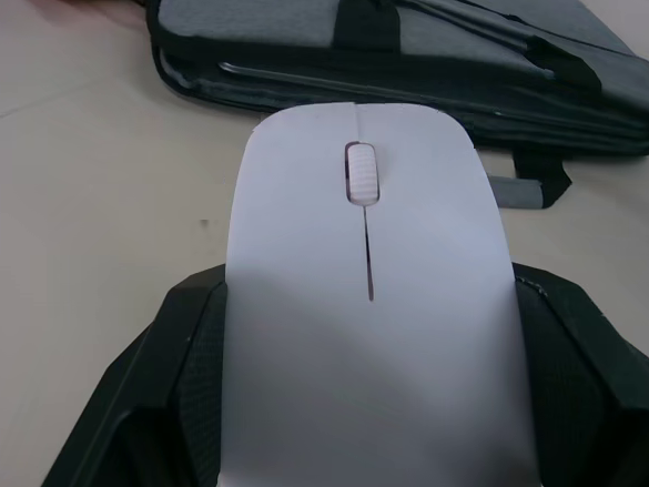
Q: Next, the distance between the mouse near (365,316) and pixel (340,293). In mm, please.
A: It comes to 6 millimeters.
Q: what's the real distance pixel (356,408) to pixel (446,317)
In mm, please.
A: ~22 millimeters
Q: distance pixel (424,221) and pixel (155,2)
In mm, please.
A: I'd say 245 millimeters.
Q: Camera distance of the mouse near (365,316) (mm)?
A: Looks like 76 millimeters.
Q: What's the camera depth reading for pixel (424,221) (mm)?
A: 84 millimeters or so.
